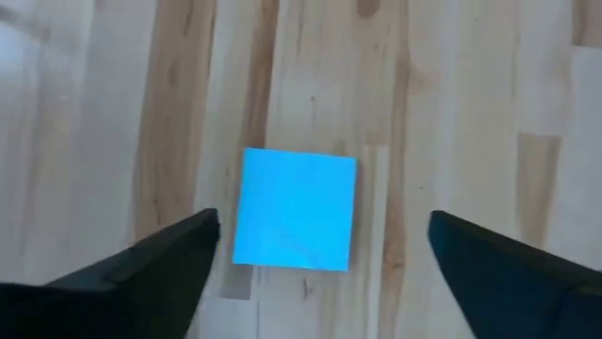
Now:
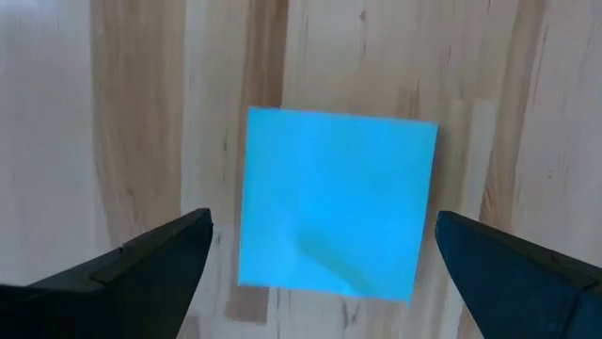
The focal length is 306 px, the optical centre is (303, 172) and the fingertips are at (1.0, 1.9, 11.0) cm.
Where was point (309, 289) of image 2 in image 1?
[282, 265]
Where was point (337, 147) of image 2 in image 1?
[299, 172]
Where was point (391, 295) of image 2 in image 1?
[335, 267]
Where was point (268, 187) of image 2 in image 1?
[256, 198]
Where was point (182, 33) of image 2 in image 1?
[205, 104]
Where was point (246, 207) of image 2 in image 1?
[242, 211]
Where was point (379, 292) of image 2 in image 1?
[326, 265]
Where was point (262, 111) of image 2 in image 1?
[253, 151]
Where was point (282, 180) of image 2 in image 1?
[265, 193]
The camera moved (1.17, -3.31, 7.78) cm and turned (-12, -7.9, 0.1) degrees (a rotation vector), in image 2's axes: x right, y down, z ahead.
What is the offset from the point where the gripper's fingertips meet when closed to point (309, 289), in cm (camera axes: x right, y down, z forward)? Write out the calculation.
Same point in image 1: (282, 265)
Lens distortion: small
Corrected for the turn = (282, 265) rotated by (12, 7.9, -0.1) degrees = (325, 198)
Disparity in y = 198 - 289 = -91 px
Pixels from centre = 198 - 172 = 26 px
Depth = (focal length · move down - pixels from centre · move ahead) / disparity = (306 · (-3.31) - 26 · 7.78) / (-91) = (-1012.86 - 202.28) / (-91) = -1215.14 / (-91) = 13.4 cm
Right of the camera = (x - centre x) · depth / focal length = (309 - 303) · 13.4 / 306 = 0.3 cm
Down from the camera = (y - centre y) · depth / focal length = (289 - 172) · 13.4 / 306 = 5.1 cm
From the fingertips = (right, down, depth) - fingertips = (0.3, 5.1, 13.4) - (1.0, 1.9, 11.0) = (-0.7, 3.2, 2.4) cm
If I closed now, would that point be between the fingertips? no
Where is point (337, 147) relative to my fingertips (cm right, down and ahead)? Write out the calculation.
Same point in image 1: (299, 172)
Lens distortion: small
Corrected for the turn = (299, 172) rotated by (12, 7.9, -0.1) degrees = (342, 107)
Disparity in y = 107 - 147 = -40 px
Pixels from centre = 107 - 172 = -65 px
Depth = (focal length · move down - pixels from centre · move ahead) / disparity = (306 · (-3.31) - (-65) · 7.78) / (-40) = (-1012.86 - (-505.7)) / (-40) = -507.16 / (-40) = 12.7 cm
Right of the camera = (x - centre x) · depth / focal length = (337 - 303) · 12.7 / 306 = 1.4 cm
Down from the camera = (y - centre y) · depth / focal length = (147 - 172) · 12.7 / 306 = -1.0 cm
From the fingertips = (right, down, depth) - fingertips = (1.4, -1.0, 12.7) - (1.0, 1.9, 11.0) = (0.4, -2.9, 1.7) cm
If I closed now, would that point be between the fingertips? no
